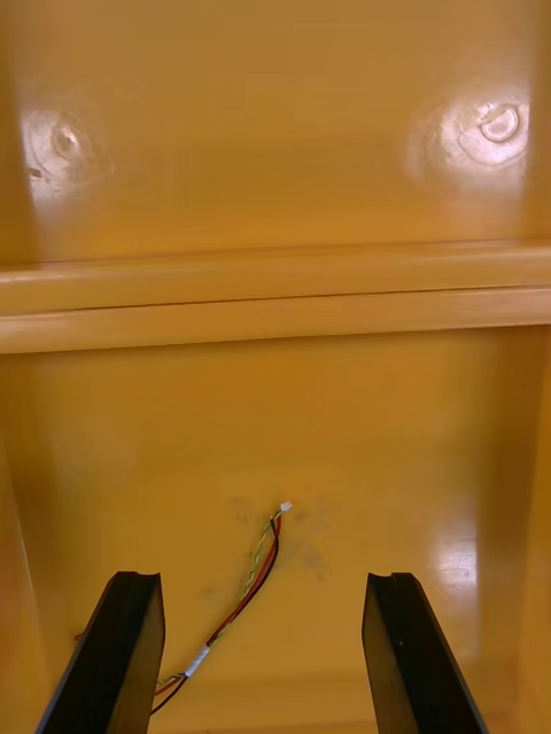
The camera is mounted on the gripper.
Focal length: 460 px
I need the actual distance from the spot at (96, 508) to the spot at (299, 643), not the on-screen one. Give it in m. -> 0.151
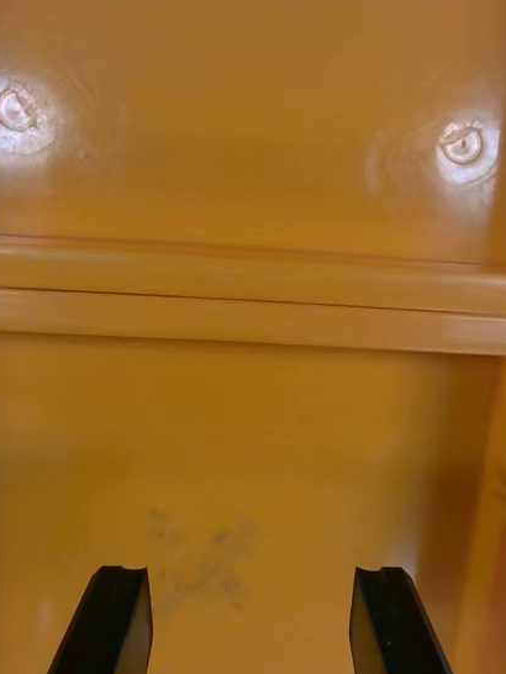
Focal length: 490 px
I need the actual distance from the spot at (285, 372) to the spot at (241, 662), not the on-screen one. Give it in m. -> 0.169
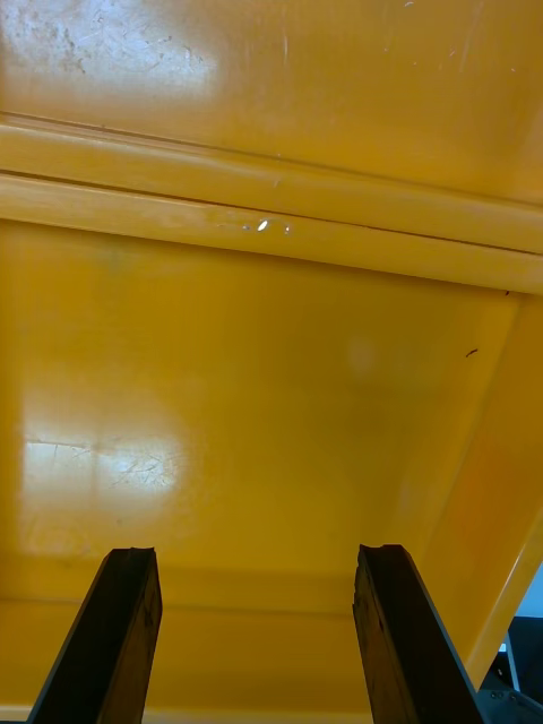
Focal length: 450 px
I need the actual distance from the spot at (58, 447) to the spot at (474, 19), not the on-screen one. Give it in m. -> 0.306
